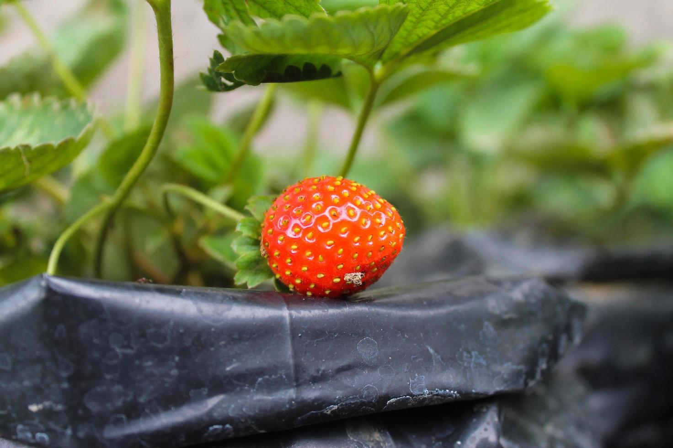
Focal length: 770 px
For the ripe red strawberry near <330, 236>, the width is twenty-eight millimetres.
The scene depth at the green leaf near <323, 34> is one hundred fifty-seven millimetres.
Straight-line distance, the green leaf near <323, 34> to the green stem near <360, 124>: fifty-two millimetres.
Measured from the camera, the green stem near <360, 124> is two hundred seven millimetres away.
